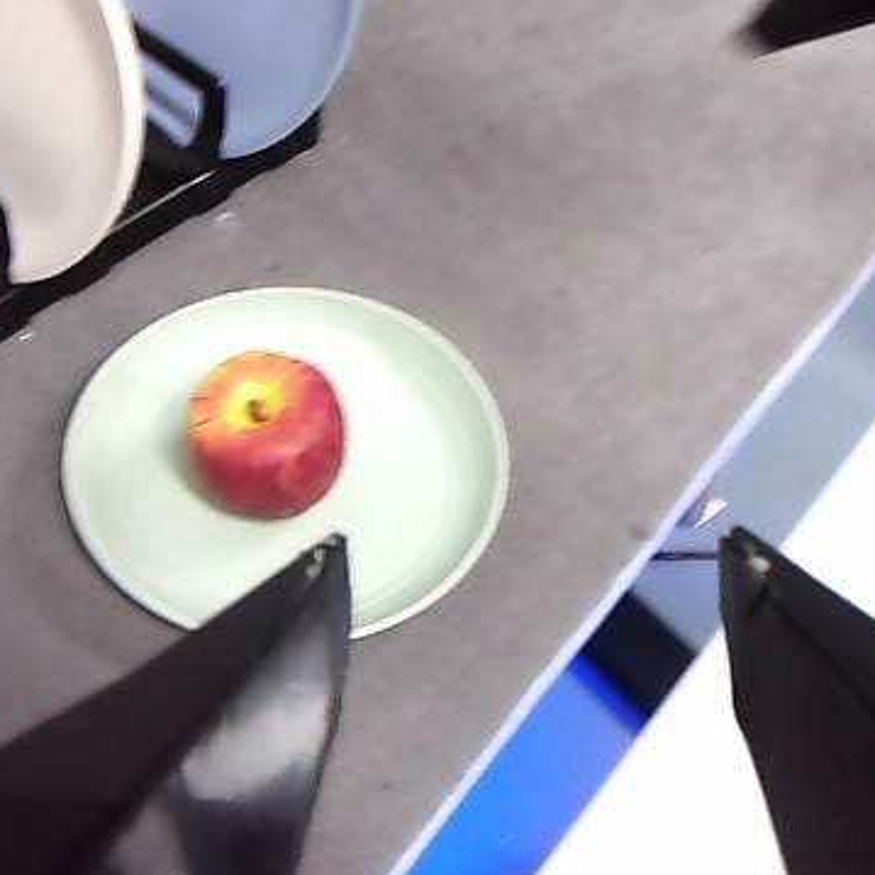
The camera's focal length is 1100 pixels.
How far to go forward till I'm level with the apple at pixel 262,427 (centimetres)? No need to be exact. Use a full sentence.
The gripper's remaining advance to be level with the apple at pixel 262,427 is 32cm.
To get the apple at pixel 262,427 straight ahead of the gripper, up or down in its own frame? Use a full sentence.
For pointing at the apple at pixel 262,427, the required vertical shift in gripper coordinates is down.
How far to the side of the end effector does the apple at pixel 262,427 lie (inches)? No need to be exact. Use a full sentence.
The left-right offset of the apple at pixel 262,427 with respect to the end effector is 5in to the left.
